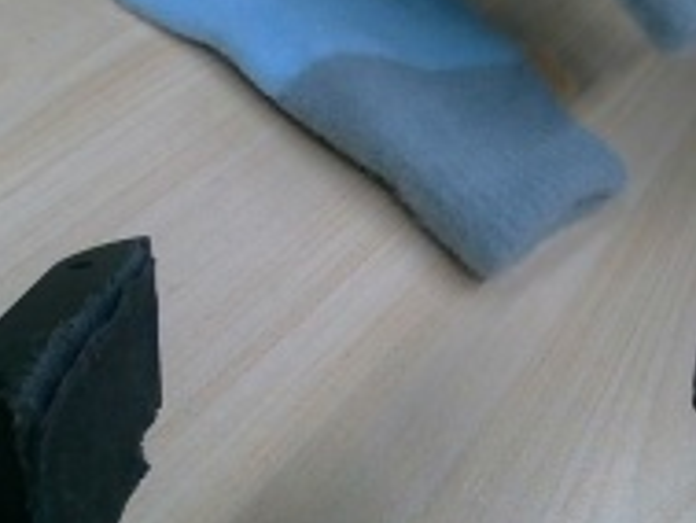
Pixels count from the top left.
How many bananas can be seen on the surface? None
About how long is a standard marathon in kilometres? About 42 kilometres
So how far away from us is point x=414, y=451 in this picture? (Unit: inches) The camera is 6.1 inches from point x=414, y=451.
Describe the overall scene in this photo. A blue and grey item lies across the top of a pale, streaky surface, with a bit more blue at the top right corner. A dark, rough-edged piece, probably part of the gripper, juts in from the lower left. The picture is rather blurry and most of the surface is bare.
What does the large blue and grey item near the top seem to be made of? It seems to be made of soft, fuzzy fabric.
